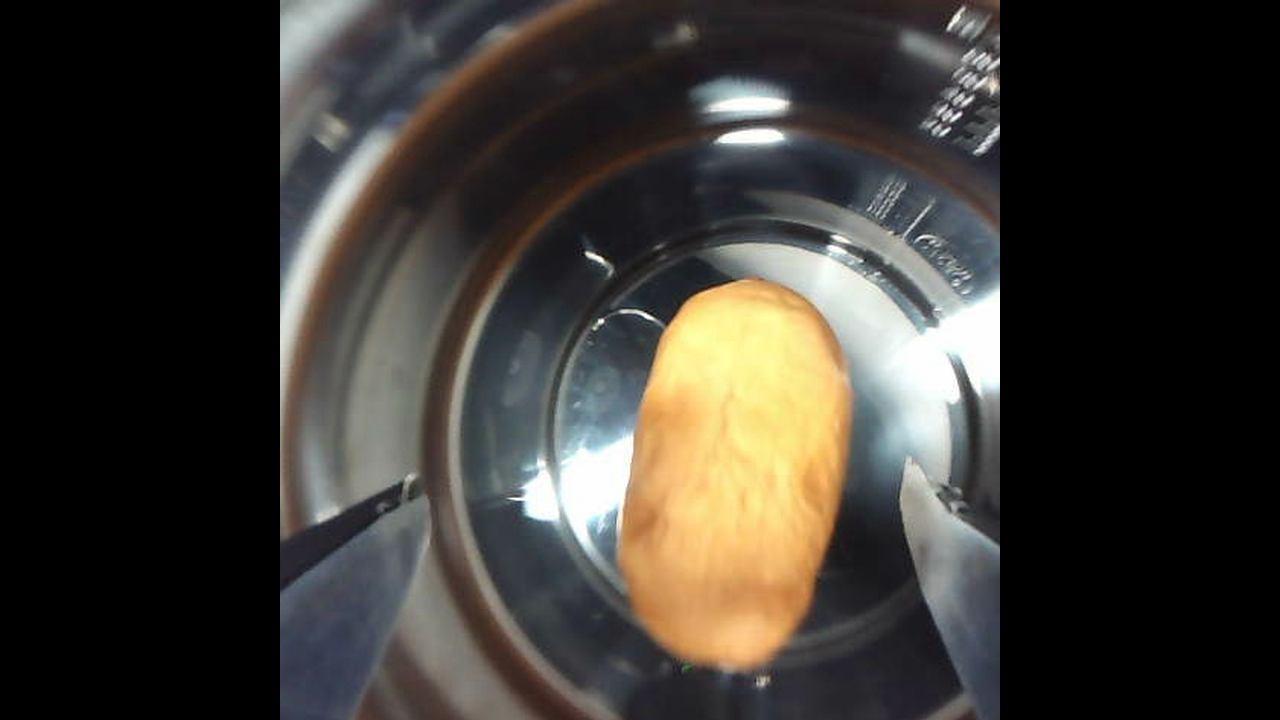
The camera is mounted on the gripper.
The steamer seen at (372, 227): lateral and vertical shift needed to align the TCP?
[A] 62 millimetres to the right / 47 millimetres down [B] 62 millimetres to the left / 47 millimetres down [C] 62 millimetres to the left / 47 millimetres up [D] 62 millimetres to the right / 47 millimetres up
C
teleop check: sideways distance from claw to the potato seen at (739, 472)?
15 millimetres to the right
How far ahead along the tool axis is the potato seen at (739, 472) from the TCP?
16 millimetres
